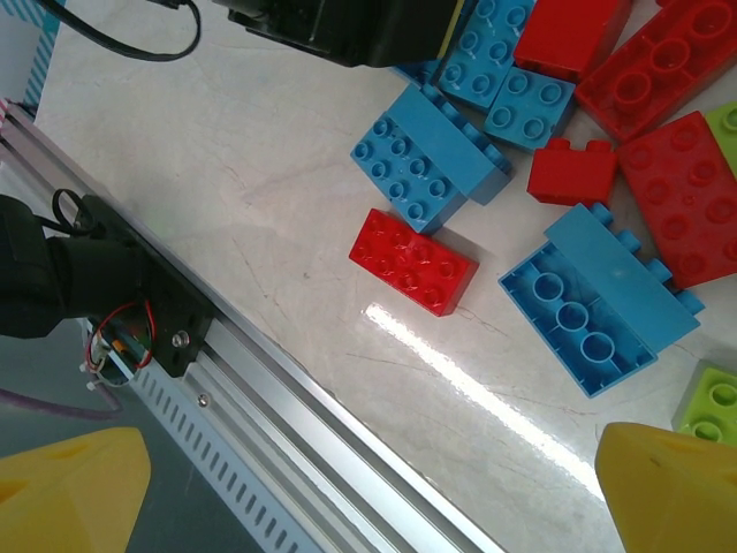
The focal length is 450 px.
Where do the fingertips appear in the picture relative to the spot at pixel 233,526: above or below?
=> above
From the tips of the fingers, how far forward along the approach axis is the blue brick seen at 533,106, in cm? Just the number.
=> 15.1
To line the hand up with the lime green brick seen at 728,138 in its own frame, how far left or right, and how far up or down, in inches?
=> right by 5.3, up by 1.8
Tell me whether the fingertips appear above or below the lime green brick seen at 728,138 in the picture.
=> below
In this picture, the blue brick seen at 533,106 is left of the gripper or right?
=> right
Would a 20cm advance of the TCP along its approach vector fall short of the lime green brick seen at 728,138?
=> no
